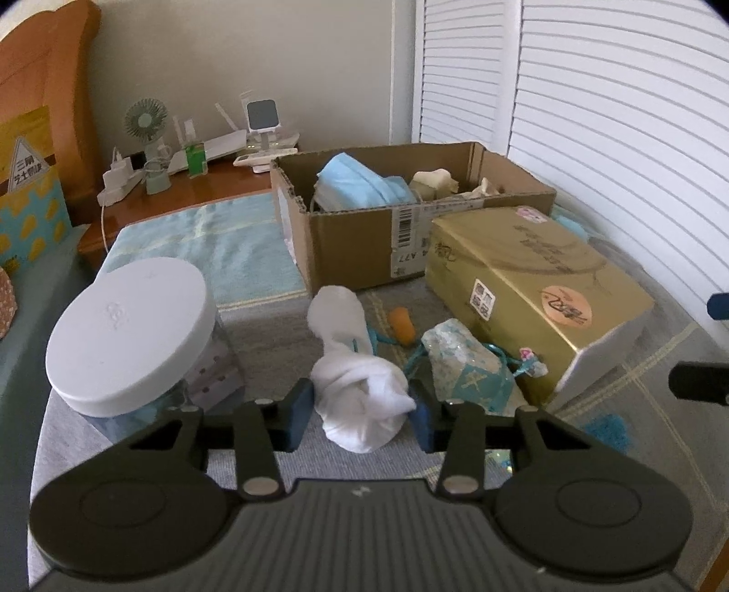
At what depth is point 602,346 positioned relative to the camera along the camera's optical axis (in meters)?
0.134

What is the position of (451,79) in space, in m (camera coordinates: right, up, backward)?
(0.209, 0.517, -0.629)

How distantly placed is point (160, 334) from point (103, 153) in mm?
936

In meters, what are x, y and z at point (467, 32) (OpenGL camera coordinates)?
(0.223, 0.570, -0.508)

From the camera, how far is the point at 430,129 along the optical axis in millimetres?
798

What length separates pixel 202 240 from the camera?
1.041 feet

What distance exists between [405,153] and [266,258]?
0.178 m

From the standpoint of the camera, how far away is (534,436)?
0.074 m

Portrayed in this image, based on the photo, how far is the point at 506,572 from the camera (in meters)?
0.036

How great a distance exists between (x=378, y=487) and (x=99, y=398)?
11.5cm

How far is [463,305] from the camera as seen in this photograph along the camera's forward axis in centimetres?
21.1

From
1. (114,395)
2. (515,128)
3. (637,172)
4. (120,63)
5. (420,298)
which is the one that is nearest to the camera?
(114,395)

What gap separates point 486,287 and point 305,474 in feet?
0.457

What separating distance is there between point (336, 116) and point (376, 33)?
277 mm

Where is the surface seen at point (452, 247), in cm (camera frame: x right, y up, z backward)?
(5.8, 3.7, -20.5)

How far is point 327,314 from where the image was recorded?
0.181m

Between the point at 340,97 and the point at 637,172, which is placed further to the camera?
the point at 340,97

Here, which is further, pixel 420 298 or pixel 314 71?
pixel 314 71

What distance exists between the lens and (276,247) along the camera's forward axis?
0.995ft

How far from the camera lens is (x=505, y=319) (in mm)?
173

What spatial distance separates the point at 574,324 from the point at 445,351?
71 mm

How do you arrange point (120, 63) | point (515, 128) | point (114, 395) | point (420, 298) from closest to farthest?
point (114, 395) < point (420, 298) < point (515, 128) < point (120, 63)

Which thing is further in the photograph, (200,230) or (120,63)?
(120,63)
